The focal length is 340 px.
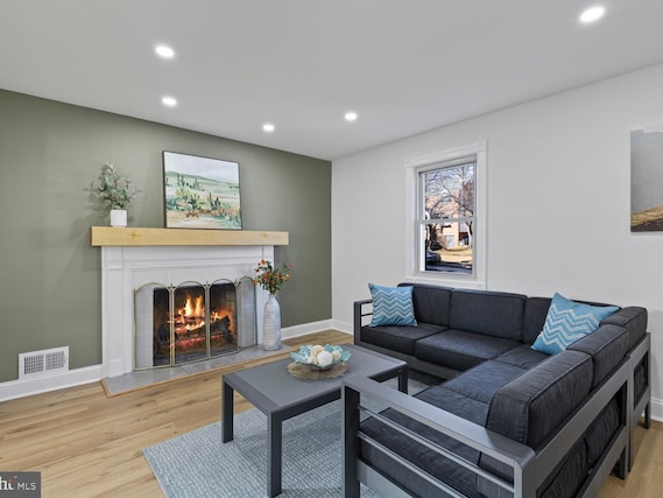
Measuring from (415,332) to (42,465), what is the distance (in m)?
2.82

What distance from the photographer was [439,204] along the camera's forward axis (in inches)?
162

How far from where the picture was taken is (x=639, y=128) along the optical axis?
2.59 meters

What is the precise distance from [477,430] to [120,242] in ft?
11.0

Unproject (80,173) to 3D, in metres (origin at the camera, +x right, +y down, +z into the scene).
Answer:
(-2.38, -0.72, 3.28)

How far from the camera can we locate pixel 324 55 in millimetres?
2437

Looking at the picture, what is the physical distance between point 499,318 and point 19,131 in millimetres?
4533

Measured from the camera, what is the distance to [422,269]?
4.26 metres

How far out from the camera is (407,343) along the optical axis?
3114mm

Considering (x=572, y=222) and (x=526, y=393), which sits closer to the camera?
(x=526, y=393)

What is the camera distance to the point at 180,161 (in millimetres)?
3827

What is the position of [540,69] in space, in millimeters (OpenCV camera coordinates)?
(1587, -1365, 2608)

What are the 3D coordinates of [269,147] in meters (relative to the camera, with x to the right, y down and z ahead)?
(-0.83, -1.36, 4.63)

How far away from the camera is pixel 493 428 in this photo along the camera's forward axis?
111 cm

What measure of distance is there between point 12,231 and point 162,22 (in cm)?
227

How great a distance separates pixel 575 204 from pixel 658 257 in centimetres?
68

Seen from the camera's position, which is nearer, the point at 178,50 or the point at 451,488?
the point at 451,488

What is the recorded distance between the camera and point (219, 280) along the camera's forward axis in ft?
13.3

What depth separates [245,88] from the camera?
9.63 ft

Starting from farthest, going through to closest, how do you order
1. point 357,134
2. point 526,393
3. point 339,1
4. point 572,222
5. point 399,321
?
point 357,134 → point 399,321 → point 572,222 → point 339,1 → point 526,393

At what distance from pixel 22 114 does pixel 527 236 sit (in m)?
4.65

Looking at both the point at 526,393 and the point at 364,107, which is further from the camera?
the point at 364,107

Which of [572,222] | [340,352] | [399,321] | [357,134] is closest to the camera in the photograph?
[340,352]
